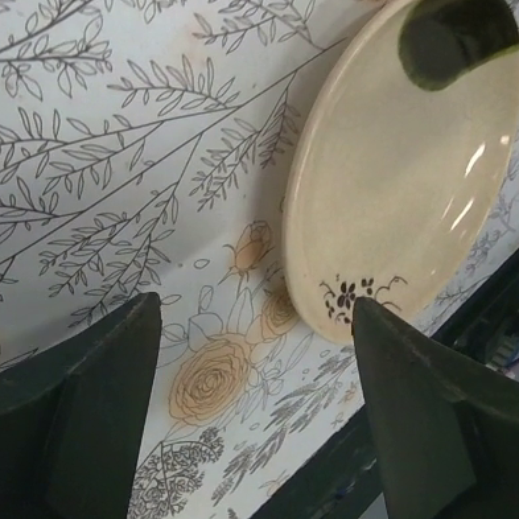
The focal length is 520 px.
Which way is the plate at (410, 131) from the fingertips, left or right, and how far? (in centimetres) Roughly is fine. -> 6 cm to the right.
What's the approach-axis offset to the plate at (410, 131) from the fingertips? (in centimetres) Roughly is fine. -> About 10 cm.
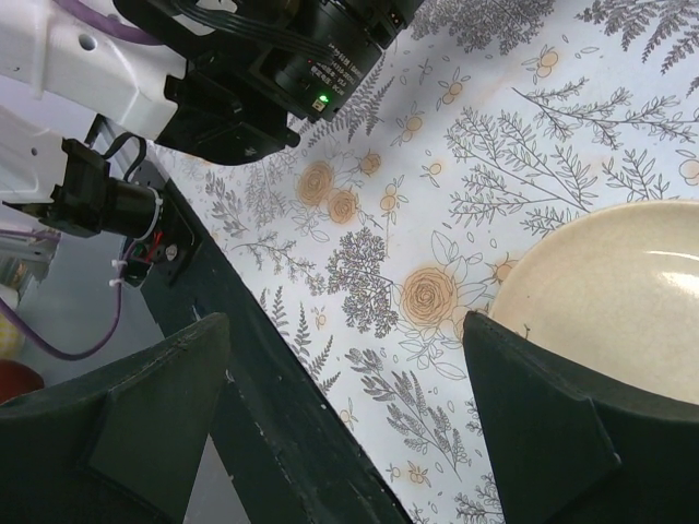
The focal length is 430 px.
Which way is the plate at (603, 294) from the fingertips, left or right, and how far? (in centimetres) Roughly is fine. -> 13 cm to the right.
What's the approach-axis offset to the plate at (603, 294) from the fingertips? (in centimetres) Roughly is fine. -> About 5 cm.
